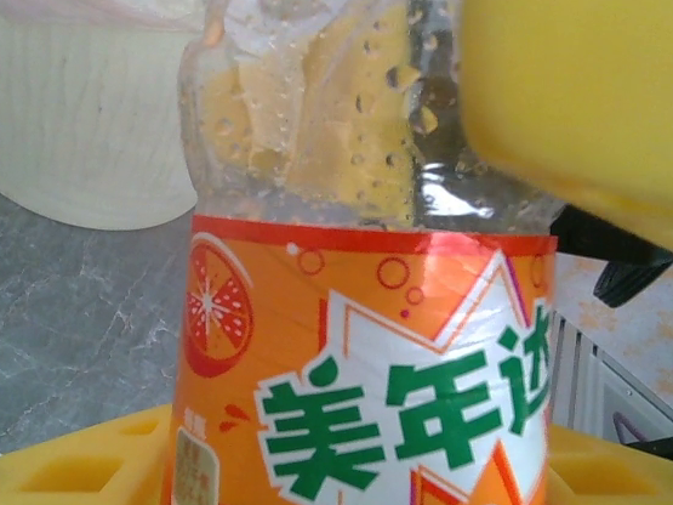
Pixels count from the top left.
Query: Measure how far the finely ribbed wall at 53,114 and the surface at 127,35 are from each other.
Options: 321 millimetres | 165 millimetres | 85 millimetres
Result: 85 millimetres
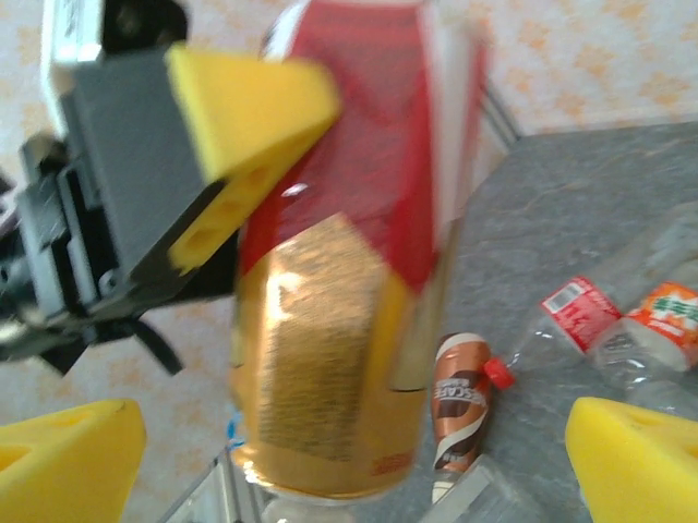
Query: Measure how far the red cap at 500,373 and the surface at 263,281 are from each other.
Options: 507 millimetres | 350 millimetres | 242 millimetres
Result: 350 millimetres
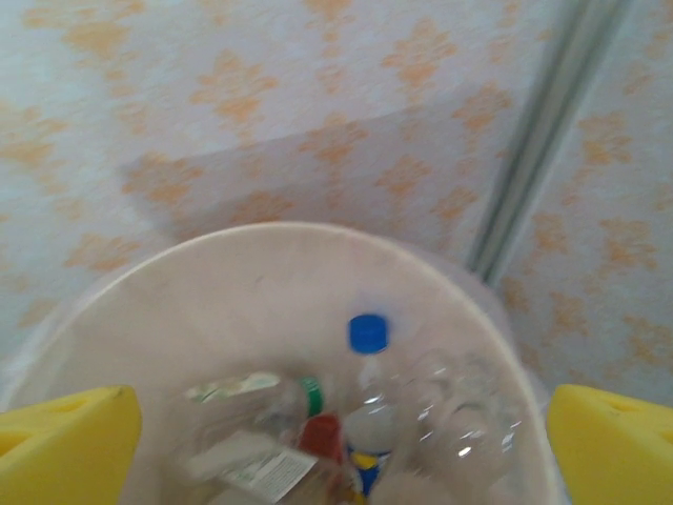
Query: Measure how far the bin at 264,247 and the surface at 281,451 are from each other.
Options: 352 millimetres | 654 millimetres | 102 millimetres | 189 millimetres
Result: 189 millimetres
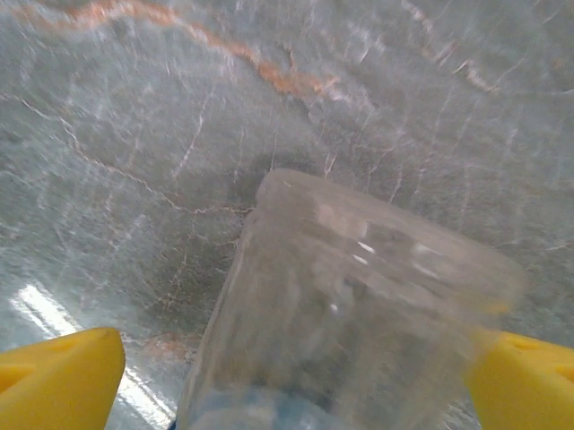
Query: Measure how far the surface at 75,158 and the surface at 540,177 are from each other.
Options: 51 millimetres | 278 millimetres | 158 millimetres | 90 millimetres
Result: 158 millimetres
